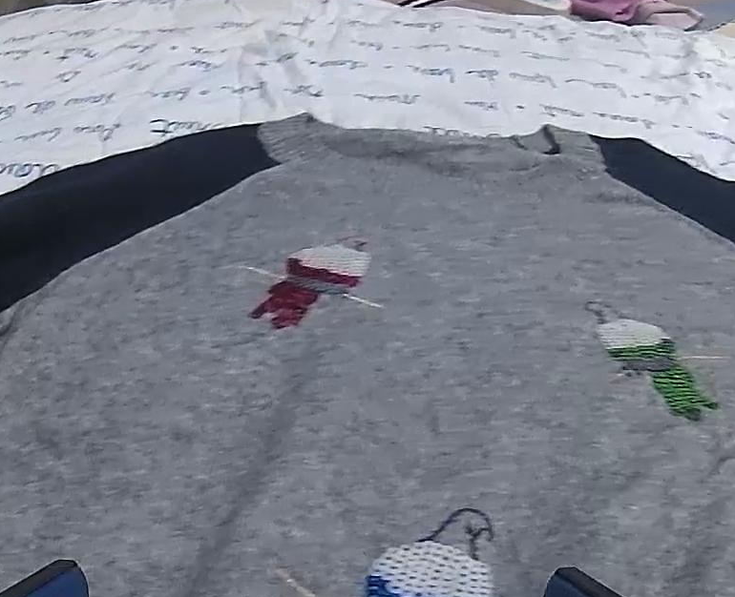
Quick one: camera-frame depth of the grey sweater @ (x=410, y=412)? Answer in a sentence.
The camera's distance to the grey sweater @ (x=410, y=412) comes out to 24.5 centimetres.

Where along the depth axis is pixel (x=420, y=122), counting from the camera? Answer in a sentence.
Looking through the camera, pixel (x=420, y=122) is about 46.7 centimetres away.

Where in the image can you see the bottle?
The camera can't see the bottle from here.

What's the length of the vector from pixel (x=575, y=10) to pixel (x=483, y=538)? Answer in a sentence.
A string stretched from pixel (x=575, y=10) to pixel (x=483, y=538) would measure 98.4 centimetres.

